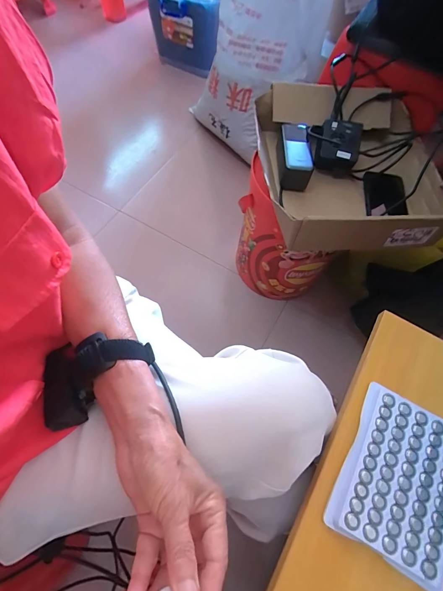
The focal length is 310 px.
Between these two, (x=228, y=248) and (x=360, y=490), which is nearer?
(x=360, y=490)

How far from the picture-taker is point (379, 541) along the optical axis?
9.53 inches

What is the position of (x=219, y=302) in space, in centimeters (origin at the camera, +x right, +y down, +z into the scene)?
(-0.8, 2.2, 106.5)

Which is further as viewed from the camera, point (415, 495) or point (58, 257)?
point (415, 495)

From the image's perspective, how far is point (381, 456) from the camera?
268 millimetres

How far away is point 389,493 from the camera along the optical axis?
256 millimetres

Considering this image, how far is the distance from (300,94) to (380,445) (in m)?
0.646

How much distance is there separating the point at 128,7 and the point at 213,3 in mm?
770

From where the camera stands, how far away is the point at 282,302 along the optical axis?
3.051 feet

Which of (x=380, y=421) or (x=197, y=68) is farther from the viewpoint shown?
(x=197, y=68)

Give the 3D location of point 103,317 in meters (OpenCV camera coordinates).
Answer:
(-0.107, 0.020, 0.284)

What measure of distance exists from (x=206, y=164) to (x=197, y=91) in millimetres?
239

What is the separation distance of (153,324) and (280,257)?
0.403 m

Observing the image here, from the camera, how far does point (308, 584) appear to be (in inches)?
9.41

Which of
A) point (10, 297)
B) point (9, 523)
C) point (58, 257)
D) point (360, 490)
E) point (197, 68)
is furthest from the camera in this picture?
point (197, 68)

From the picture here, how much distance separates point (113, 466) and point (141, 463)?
0.242 feet

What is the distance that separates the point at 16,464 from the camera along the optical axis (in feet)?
0.879

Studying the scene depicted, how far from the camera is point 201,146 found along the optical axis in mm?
1192

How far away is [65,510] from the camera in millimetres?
293

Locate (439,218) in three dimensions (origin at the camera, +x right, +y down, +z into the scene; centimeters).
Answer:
(34.8, -12.3, 50.3)

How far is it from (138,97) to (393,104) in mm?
1122

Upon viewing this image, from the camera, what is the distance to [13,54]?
17.2 centimetres

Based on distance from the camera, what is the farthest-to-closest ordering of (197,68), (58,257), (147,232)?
(197,68)
(147,232)
(58,257)
